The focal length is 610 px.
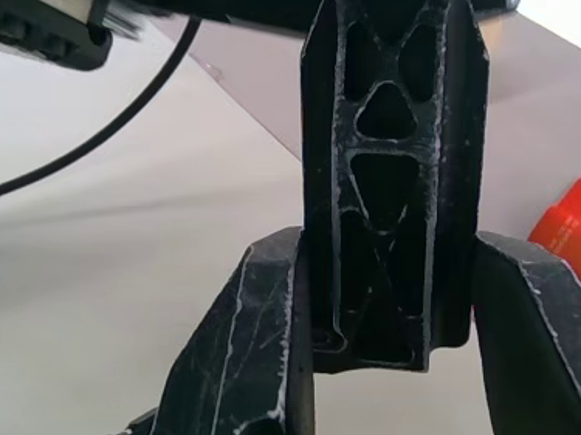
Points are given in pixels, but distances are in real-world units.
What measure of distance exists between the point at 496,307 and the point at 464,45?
3.6 centimetres

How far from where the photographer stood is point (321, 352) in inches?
3.70

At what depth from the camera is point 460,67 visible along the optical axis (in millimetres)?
82

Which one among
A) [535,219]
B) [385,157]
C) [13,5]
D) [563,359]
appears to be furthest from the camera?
[535,219]

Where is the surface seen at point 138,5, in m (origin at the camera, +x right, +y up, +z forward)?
(-0.033, 0.046, 0.132)

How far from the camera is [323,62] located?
8.5 cm

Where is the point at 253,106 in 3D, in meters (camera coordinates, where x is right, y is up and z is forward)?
(-0.025, 0.077, 0.418)

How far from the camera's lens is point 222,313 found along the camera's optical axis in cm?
7.2

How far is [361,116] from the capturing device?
0.084 m

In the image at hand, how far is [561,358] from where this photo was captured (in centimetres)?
6.2

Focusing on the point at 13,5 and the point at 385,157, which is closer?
the point at 385,157

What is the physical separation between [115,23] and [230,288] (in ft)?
0.276

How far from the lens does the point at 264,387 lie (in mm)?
62

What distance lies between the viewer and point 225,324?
0.071 m

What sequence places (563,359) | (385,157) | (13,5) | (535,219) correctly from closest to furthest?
1. (563,359)
2. (385,157)
3. (13,5)
4. (535,219)

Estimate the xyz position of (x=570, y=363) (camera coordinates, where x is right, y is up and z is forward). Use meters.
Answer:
(0.029, -0.015, 0.062)

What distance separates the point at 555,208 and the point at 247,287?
0.322m

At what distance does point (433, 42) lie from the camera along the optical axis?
0.079m

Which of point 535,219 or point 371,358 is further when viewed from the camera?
point 535,219

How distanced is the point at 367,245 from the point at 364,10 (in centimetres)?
3.3
